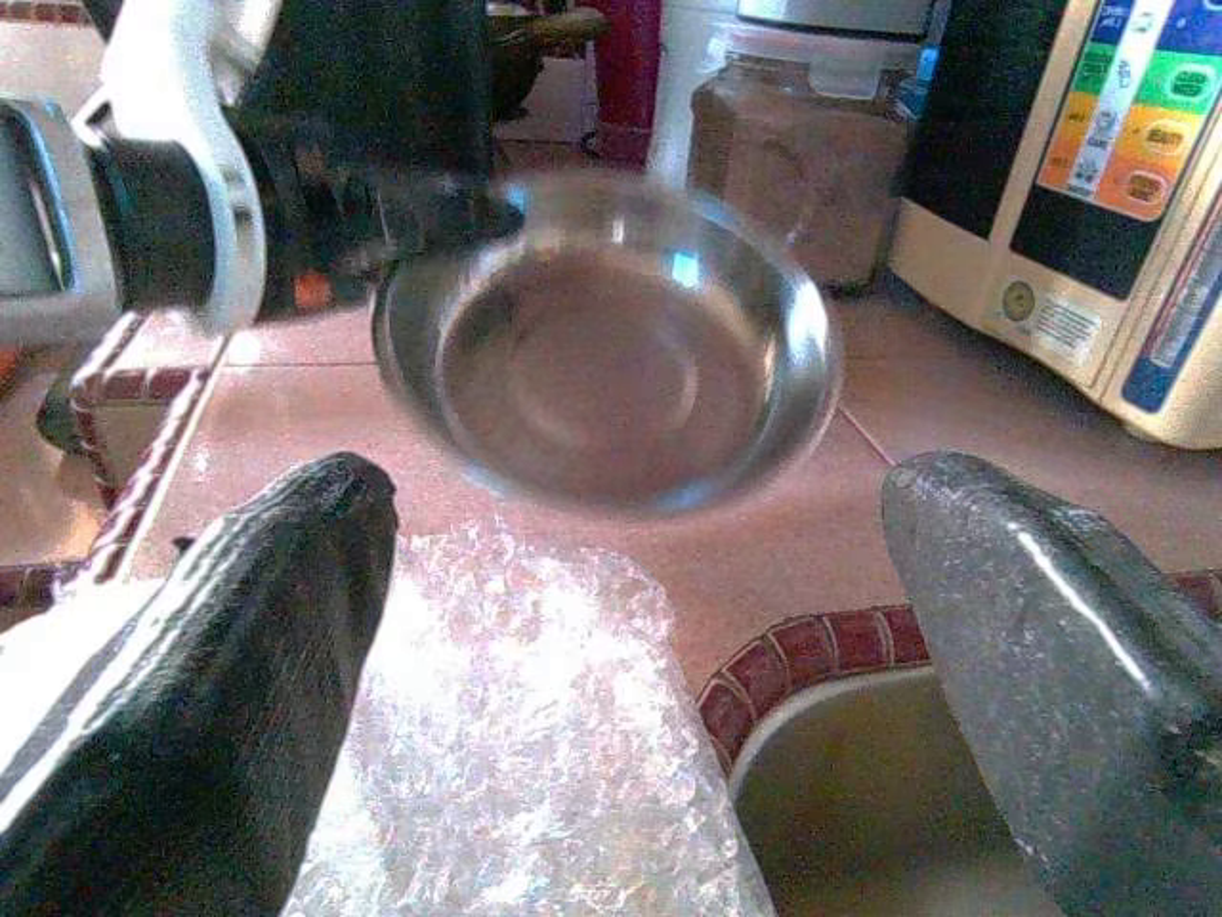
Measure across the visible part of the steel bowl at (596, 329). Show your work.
Actual size ≈ 13.1 cm
Edge pixels: (504, 237), (751, 485)
Size in the image = √((751 - 504)² + (485 - 237)²) = 350 px
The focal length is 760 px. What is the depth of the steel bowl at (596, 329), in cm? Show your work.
Depth = focal length · actual size / size in the image = 760 · 13.1 / 350 = 28.4 cm
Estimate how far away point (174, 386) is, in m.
0.349
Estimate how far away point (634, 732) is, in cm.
16.2
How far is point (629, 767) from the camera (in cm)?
15.6
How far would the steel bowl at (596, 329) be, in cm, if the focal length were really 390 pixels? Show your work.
Depth = focal length · actual size / size in the image = 390 · 13.1 / 350 = 14.6 cm
